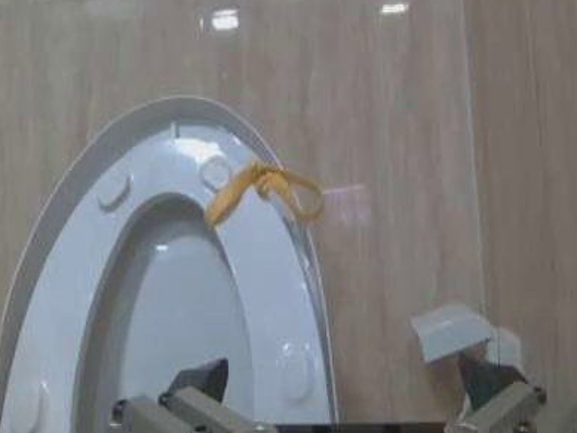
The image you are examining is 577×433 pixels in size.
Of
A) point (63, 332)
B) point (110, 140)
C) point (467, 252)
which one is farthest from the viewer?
point (467, 252)

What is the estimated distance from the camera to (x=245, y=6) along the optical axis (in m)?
0.910

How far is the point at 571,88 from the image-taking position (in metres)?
0.544

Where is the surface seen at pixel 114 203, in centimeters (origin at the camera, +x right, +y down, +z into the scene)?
(-21.4, -1.2, 62.2)

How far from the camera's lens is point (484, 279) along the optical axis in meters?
0.870

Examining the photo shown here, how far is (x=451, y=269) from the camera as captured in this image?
0.881 meters

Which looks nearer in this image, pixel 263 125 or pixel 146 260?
pixel 146 260

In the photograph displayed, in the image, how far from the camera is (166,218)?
2.104ft

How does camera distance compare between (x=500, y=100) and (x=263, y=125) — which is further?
(x=263, y=125)

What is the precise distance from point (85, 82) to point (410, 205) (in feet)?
2.048

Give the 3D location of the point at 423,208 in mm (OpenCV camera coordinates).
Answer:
(253, -12, 889)

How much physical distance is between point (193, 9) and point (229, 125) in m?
0.348

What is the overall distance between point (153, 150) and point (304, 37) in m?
0.377

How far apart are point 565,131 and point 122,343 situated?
0.581 metres

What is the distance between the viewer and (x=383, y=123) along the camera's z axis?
0.898m

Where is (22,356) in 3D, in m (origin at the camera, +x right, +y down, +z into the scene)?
(-0.307, 0.123, 0.589)

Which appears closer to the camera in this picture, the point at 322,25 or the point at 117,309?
the point at 117,309

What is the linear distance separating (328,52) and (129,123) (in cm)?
39.3

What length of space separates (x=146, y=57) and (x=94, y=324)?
448mm

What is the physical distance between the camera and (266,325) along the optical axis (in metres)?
0.552

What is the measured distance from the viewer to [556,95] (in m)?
0.575

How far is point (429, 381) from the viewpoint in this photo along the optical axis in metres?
0.876

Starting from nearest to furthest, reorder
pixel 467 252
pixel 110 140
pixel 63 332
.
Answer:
pixel 63 332
pixel 110 140
pixel 467 252
